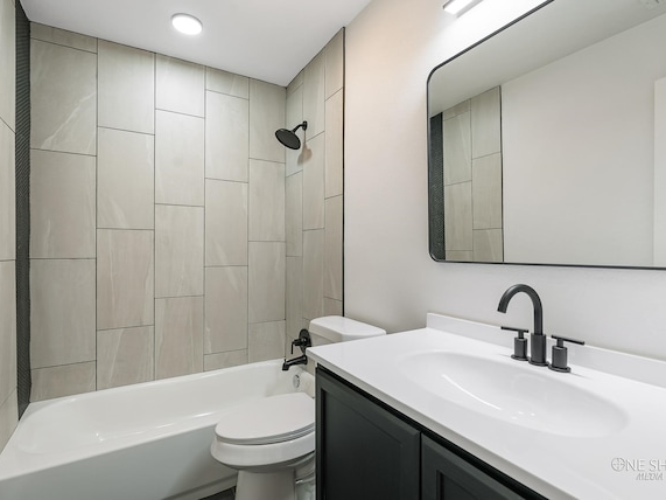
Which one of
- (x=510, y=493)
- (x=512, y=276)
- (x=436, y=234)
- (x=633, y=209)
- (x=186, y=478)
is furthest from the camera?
(x=186, y=478)

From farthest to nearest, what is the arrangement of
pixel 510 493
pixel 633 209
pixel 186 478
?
pixel 186 478
pixel 633 209
pixel 510 493

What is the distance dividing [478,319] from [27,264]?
2.20m

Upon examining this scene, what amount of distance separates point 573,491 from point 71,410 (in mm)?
2330

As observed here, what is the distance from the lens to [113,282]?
205 cm

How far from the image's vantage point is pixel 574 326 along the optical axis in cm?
95

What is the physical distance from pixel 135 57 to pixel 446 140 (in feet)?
6.45

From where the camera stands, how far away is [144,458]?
5.01 ft

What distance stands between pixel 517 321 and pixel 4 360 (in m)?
2.01

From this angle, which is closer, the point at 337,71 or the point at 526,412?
the point at 526,412

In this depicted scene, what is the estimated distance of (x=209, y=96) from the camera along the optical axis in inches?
91.4

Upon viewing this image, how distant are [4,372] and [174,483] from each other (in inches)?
34.5

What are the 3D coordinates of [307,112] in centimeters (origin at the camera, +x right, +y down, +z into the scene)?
(-17, -92, 230)

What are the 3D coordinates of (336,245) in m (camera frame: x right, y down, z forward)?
(0.02, -0.02, 1.98)

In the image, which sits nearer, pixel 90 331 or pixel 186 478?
pixel 186 478

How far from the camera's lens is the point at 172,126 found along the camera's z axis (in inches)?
86.6

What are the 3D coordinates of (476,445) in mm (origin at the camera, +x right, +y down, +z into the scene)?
(233, 318, 561)

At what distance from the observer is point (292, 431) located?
4.77 feet

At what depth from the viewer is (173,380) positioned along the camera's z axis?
218 cm

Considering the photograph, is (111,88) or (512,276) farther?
(111,88)

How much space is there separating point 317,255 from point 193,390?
119 cm

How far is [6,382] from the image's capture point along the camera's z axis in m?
1.49

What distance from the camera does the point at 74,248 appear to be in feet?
6.38
